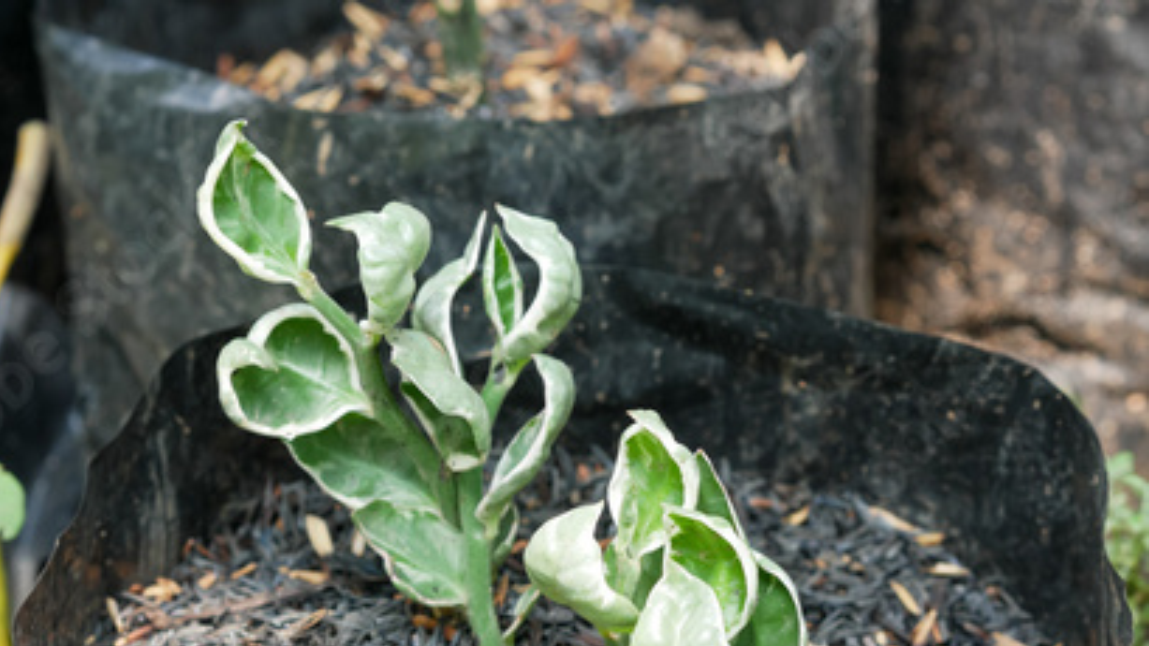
What distance is there between the plant stem seen at (383,391) and the small plant sprout seen at (428,397)? No need to be exact.
20 mm.
Okay, and how long is the plant stem seen at (383,391)?
A: 48 mm
B: 100 mm
A
Not the length, the width: how wide is the plant stem seen at (383,391)? No need to be exact.
4 mm.
